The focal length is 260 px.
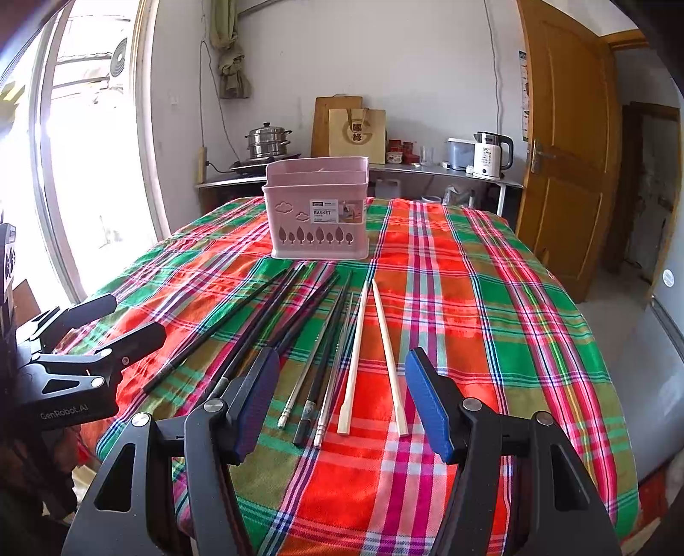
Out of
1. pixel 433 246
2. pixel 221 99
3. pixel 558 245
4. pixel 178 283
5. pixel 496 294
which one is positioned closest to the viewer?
pixel 496 294

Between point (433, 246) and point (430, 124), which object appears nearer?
point (433, 246)

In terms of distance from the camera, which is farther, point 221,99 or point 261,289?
point 221,99

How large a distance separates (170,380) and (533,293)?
1.395ft

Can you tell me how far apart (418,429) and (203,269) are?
0.36m

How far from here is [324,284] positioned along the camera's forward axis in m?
0.32

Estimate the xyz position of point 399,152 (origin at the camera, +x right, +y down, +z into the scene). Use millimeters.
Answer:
(349, -800, 1388)

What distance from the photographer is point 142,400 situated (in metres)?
0.17

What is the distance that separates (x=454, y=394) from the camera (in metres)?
0.08

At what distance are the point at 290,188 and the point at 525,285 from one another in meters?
0.35

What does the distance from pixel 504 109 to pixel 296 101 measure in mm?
1383

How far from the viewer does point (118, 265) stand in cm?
204.0

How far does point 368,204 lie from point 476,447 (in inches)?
24.26

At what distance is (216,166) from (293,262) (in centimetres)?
155.5

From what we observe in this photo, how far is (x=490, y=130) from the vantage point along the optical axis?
1.25 metres

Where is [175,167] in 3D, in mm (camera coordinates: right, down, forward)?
(-944, -686, 1184)

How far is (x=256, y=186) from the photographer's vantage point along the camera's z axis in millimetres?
1475

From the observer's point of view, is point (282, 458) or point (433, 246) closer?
point (282, 458)

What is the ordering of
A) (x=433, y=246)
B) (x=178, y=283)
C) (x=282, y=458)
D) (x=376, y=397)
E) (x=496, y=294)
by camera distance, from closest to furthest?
1. (x=282, y=458)
2. (x=376, y=397)
3. (x=496, y=294)
4. (x=178, y=283)
5. (x=433, y=246)

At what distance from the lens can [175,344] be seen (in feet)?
0.77

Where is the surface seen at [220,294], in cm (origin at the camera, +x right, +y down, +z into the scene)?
(-15.2, 1.0, 31.1)

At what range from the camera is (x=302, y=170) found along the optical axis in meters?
0.40

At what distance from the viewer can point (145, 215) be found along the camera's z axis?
3.866ft
